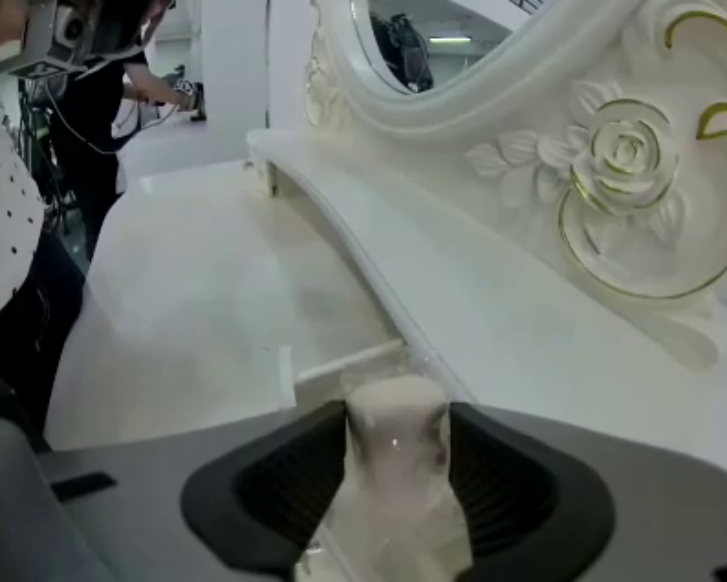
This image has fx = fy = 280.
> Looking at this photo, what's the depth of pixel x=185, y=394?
19.8 cm
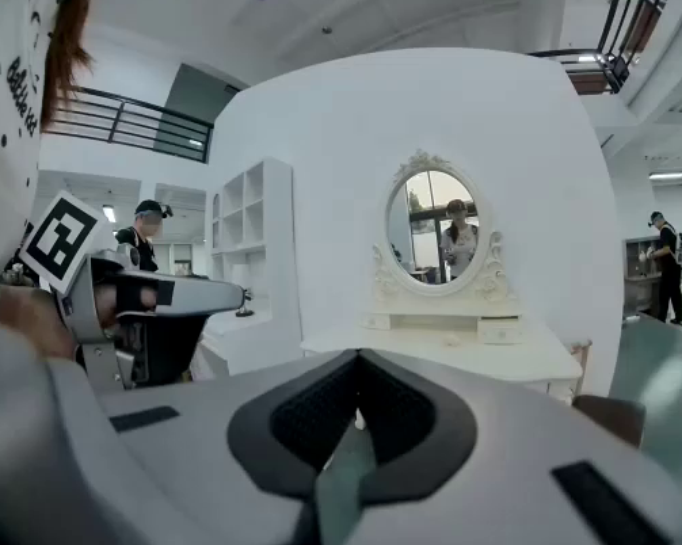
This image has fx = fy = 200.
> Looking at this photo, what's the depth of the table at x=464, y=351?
61.6 cm
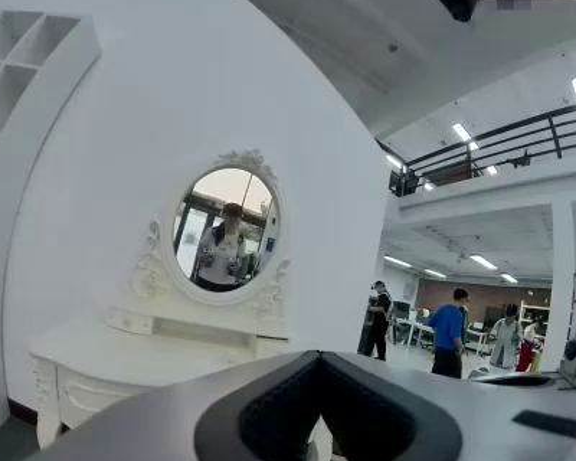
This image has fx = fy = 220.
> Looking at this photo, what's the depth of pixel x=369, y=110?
464.6 cm
